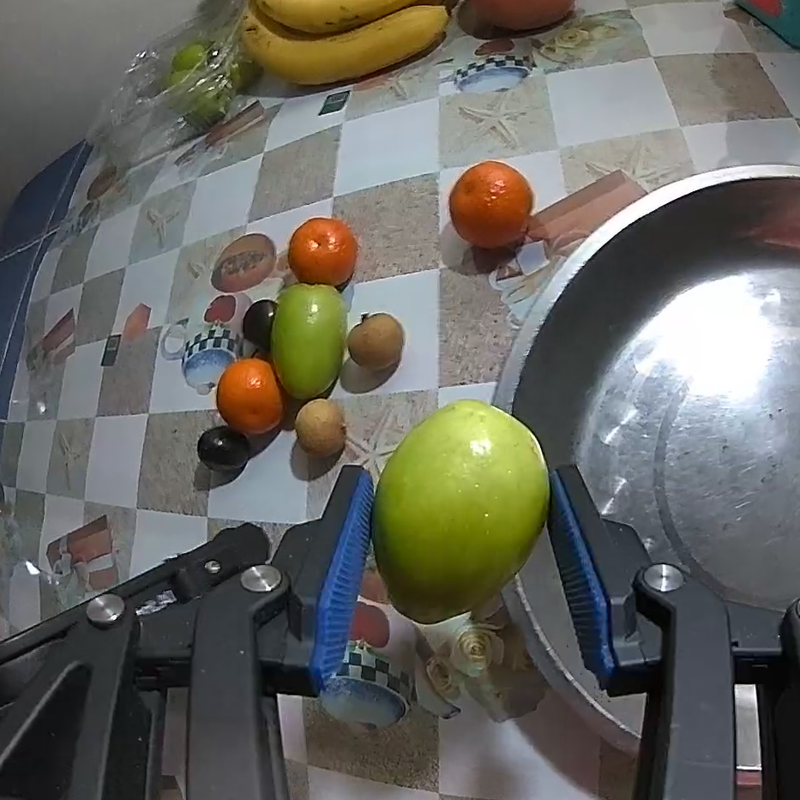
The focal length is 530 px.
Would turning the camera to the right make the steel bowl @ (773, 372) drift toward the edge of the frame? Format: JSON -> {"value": "no"}
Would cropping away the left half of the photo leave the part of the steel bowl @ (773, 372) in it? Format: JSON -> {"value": "yes"}
